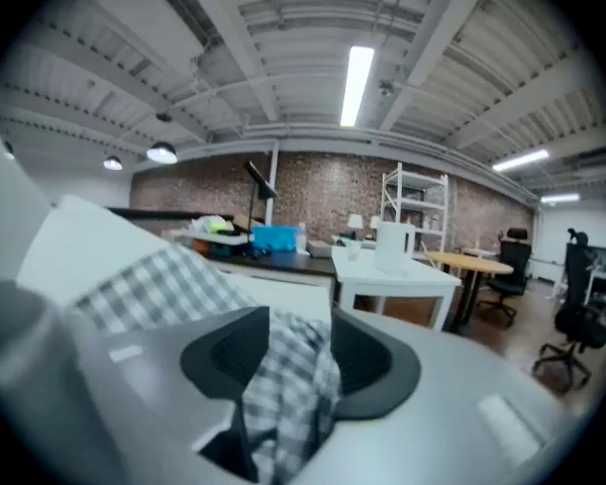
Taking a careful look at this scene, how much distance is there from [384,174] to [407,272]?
2.509 m

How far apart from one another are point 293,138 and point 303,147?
279 millimetres

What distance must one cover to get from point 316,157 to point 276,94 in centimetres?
131.4

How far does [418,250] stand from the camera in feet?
8.322

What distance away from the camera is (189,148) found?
294.5cm

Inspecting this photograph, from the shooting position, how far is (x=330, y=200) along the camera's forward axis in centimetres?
272.4

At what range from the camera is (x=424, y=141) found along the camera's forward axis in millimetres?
1905

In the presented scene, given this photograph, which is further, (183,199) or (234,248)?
(183,199)

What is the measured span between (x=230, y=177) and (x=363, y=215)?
2824 millimetres

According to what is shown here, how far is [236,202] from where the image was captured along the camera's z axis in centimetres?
296.8

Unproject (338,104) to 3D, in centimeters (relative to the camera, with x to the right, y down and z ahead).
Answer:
(59.7, -223.6, 191.0)

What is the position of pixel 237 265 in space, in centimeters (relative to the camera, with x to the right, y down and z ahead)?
(-32.2, 11.4, 71.6)

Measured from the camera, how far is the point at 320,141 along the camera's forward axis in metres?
2.576

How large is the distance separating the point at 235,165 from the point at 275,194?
2724mm

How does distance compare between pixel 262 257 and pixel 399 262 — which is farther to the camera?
pixel 262 257

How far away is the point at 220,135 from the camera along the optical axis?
2866mm

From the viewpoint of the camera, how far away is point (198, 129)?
2.406 m

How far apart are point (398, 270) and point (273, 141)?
118.67 inches

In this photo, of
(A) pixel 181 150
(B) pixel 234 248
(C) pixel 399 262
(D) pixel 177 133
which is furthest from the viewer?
(A) pixel 181 150

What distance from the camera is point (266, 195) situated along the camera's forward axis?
0.847 m

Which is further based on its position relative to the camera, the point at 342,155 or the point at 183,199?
the point at 183,199

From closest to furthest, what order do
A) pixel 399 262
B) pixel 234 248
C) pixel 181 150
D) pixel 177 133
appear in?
pixel 399 262
pixel 234 248
pixel 177 133
pixel 181 150

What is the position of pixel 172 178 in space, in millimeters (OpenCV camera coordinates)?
(-3528, -1695, 3129)
